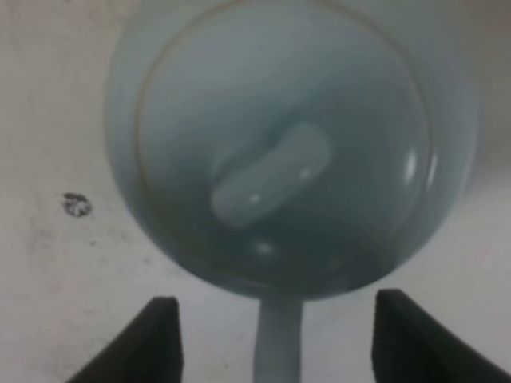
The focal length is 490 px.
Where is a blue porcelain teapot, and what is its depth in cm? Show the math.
Pixel: (287, 152)
Endpoints: (121, 191), (458, 191)
Size in the image = 458 - 121 = 337 px
True size: about 10.9 cm
Depth = focal length * true size / size in the image = 490 * 10.9 / 337 = 15.8 cm
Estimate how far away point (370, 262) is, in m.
0.16
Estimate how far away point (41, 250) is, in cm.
17.8
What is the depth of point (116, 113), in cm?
15.5
